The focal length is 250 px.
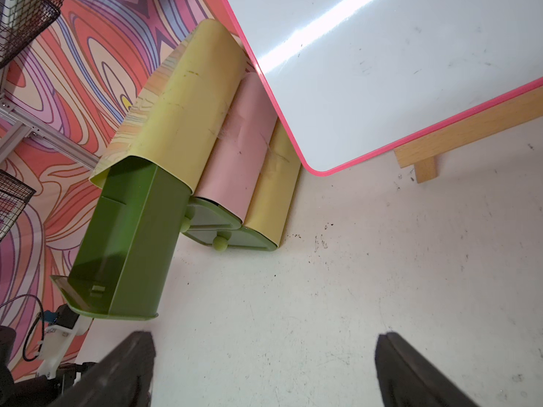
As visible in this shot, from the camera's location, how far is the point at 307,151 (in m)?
0.304

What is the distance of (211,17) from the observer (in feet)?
1.353

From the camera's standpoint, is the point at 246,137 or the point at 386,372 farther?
the point at 246,137

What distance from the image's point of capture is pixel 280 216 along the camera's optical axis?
1.167 ft

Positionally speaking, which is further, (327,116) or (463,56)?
(327,116)

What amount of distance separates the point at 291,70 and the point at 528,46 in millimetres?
198

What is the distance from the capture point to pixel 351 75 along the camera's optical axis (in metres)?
0.255

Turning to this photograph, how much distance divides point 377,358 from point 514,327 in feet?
0.545

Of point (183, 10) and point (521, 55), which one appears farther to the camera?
point (183, 10)

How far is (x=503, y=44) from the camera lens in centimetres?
20.7

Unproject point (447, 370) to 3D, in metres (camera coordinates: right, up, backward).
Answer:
(0.139, -0.123, -0.195)

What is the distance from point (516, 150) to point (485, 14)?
120mm

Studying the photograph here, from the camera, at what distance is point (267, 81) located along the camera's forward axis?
286 mm

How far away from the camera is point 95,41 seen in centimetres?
48.4

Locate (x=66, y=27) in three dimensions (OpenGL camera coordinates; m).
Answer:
(-0.394, 0.316, -0.472)

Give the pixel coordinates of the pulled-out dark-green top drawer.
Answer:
(126,233)

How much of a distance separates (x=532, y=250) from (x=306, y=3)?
0.919 ft

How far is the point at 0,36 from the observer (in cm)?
31.3
